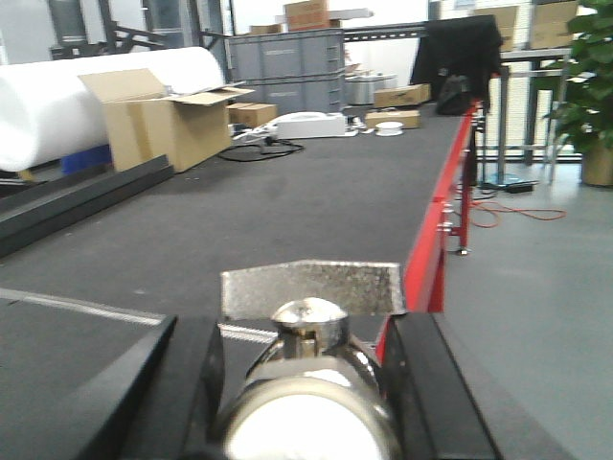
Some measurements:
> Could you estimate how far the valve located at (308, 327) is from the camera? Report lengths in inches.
About 4.5 in.
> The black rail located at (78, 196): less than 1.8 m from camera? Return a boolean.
True
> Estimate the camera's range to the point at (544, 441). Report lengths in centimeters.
About 7.4 cm.
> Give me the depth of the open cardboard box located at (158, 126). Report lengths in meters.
About 1.561 m.
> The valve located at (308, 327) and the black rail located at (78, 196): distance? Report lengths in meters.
About 1.253 m.
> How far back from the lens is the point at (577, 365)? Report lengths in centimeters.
About 165.1 cm.
